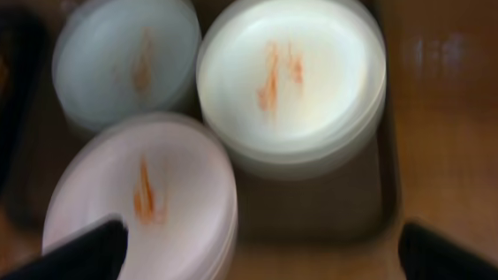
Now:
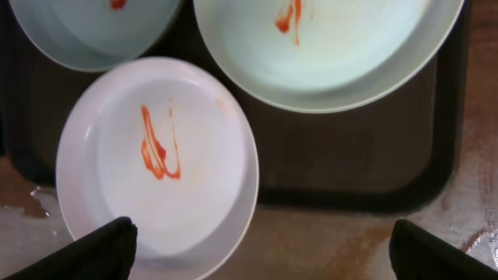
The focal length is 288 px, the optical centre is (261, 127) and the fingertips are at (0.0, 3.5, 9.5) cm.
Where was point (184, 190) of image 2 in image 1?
[166, 236]
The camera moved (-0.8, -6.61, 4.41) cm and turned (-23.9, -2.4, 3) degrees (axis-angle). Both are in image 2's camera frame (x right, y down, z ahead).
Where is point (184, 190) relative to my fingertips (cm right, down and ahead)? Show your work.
Same point in image 1: (166, 236)
Lens distortion: small
With the camera's turn undone = (166, 236) rotated by (23.9, 2.4, -3) degrees = (187, 115)
Shift in y = 115 - 190 = -75 px
Pixels from centre = 115 - 127 = -12 px
Depth = (focal length · move down - pixels from centre · move ahead) / shift = (288 · (-6.61) - (-12) · 4.41) / (-75) = (-1903.68 - (-52.92)) / (-75) = -1850.76 / (-75) = 24.7 cm
Right of the camera = (x - centre x) · depth / focal length = (184 - 261) · 24.7 / 288 = -6.6 cm
Down from the camera = (y - centre y) · depth / focal length = (190 - 127) · 24.7 / 288 = 5.4 cm
Offset = (right, down, depth) - fingertips = (-6.6, 5.4, 24.7) - (0.0, 3.5, 9.5) = (-6.6, 1.9, 15.2) cm
Between the fingers? no
